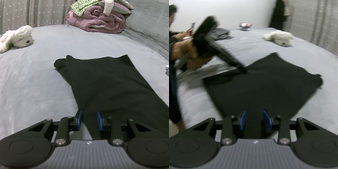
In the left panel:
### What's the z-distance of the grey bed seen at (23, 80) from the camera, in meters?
I'd say 0.215 meters.

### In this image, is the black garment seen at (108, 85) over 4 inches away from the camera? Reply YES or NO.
YES

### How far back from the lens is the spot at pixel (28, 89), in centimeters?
Close to 19.7 centimeters.

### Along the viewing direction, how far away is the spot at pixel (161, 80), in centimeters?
Looks like 30.8 centimeters.

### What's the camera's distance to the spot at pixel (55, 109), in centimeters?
Approximately 16.8 centimeters.

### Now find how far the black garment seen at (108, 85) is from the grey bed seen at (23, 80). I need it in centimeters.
Close to 21.5 centimeters.

